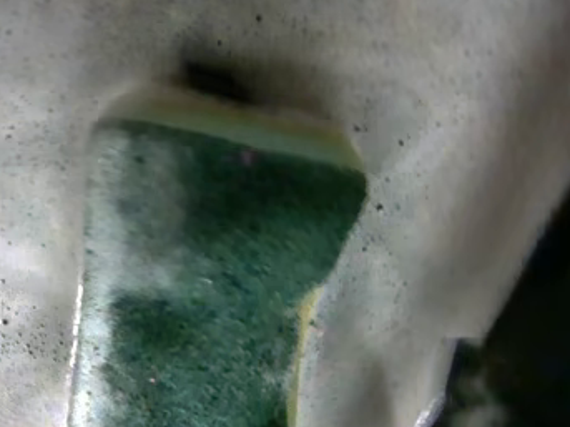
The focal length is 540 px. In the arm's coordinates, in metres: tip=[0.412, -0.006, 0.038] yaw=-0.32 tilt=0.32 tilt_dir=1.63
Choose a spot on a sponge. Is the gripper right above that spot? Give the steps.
Sponge: at (228, 185)
Where the gripper would land: (200, 369)
Error right in the image: about 0.004 m
Error up in the image: about 0.033 m
Image right, in the arm's axes = (cos(yaw), sin(yaw)) = (cos(-0.32), sin(-0.32)) = (0.949, -0.315)
Image up, in the arm's axes = (-sin(yaw), cos(yaw)) = (0.315, 0.949)
Move = error right * image right + error up * image up = 0.004 * (0.949, -0.315) + 0.033 * (0.315, 0.949) = (0.014, 0.030) m
Target = tip + move = (0.412, -0.006) + (0.014, 0.030) = (0.426, 0.024) m
Distance to move = sqrt(0.014^2 + 0.030^2) = 0.033 m
Lined up (within 0.02 m)? 0.033 >= 0.02, so no
